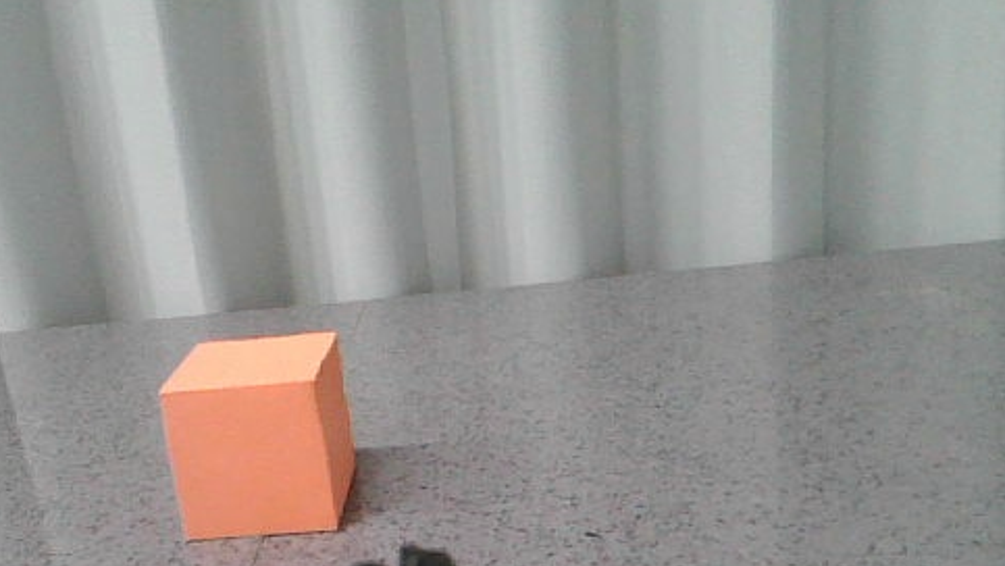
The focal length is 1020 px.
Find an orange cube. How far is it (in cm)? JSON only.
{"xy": [254, 438], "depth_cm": 38.5}
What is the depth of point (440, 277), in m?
0.736
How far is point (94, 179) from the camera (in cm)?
74.1
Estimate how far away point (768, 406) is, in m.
0.457
